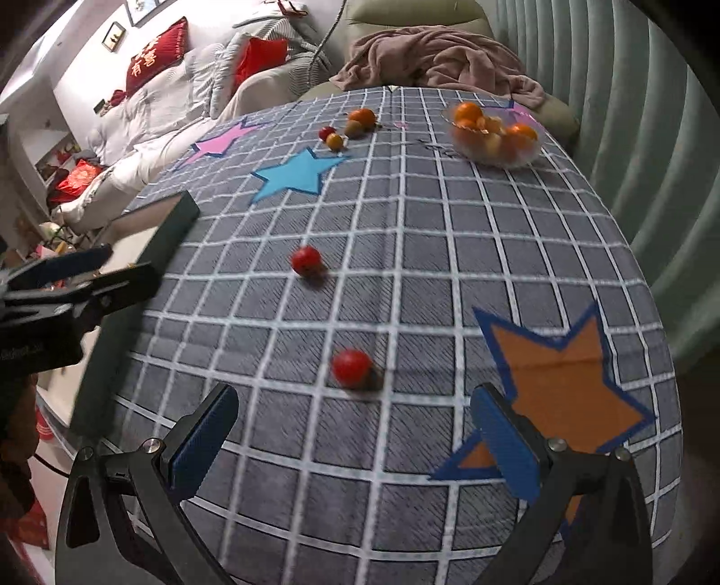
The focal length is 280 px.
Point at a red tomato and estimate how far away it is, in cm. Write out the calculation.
Pixel: (351, 364)
Edge pixels: (337, 380), (364, 353)
Apparent size = √((364 − 337)² + (380 − 353)²) = 38 px
True size ≈ 2.1 cm
Depth = focal length × true size ÷ apparent size = 280 × 2.1 ÷ 38 = 15.5 cm
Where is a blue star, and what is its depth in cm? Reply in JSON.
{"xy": [301, 173], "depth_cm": 29.1}
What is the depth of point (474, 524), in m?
0.096
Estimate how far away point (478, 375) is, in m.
0.140
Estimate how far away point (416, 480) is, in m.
0.115
